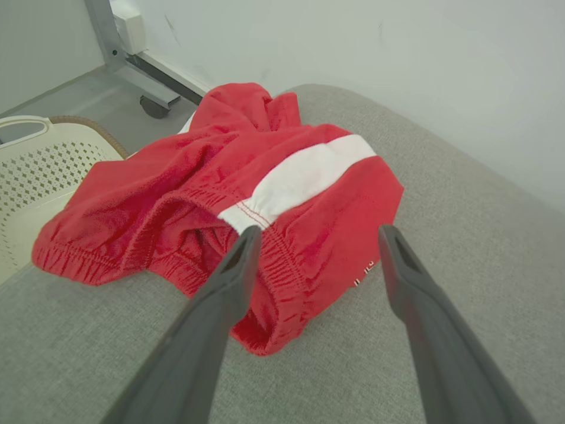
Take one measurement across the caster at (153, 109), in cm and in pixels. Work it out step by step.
Actual span ≈ 7.0 cm
Edge pixels: (140, 102), (165, 116)
Span in pixels = sqrt((165 - 140)^2 + (116 - 102)^2) = 29 px
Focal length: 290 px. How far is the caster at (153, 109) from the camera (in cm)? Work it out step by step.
Depth = focal length * actual span / span in pixels = 290 * 7.0 / 29 = 70.0 cm
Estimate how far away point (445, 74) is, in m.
0.416
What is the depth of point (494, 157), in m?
0.456
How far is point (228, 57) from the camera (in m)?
0.578
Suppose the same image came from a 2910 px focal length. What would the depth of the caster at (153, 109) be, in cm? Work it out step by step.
Depth = focal length * actual span / span in pixels = 2910 * 7.0 / 29 = 702.4 cm
